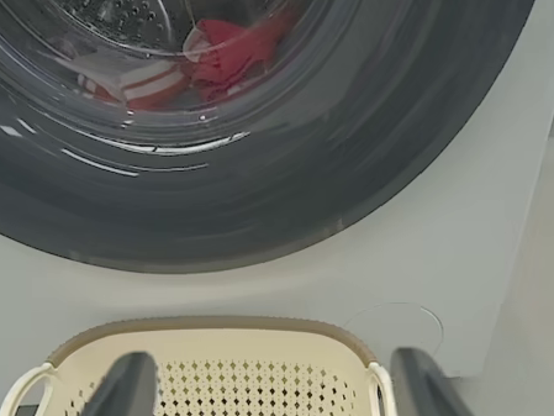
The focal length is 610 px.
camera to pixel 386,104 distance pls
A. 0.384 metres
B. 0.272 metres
A. 0.384 metres
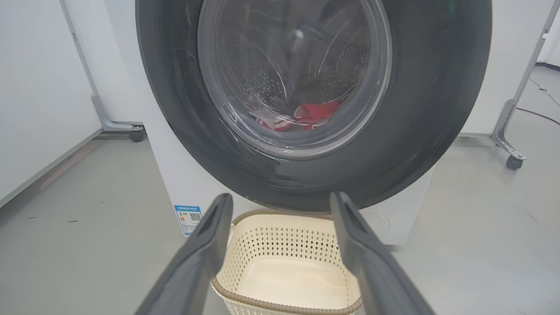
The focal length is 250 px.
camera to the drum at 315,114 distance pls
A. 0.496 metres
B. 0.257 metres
A. 0.496 metres
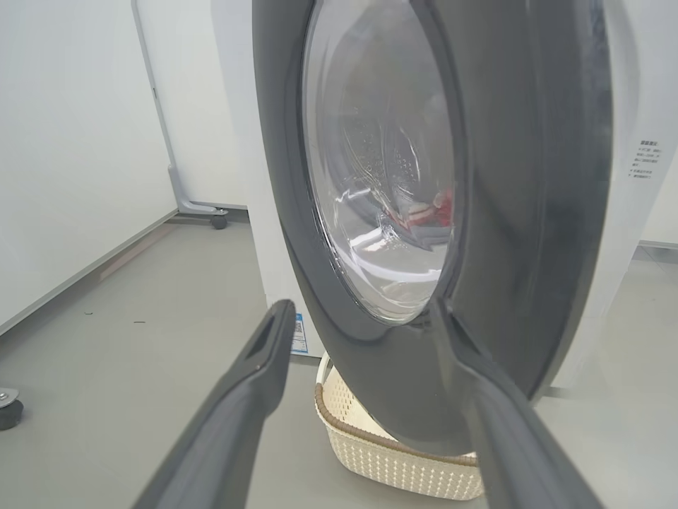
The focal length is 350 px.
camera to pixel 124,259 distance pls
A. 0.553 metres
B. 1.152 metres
B. 1.152 metres
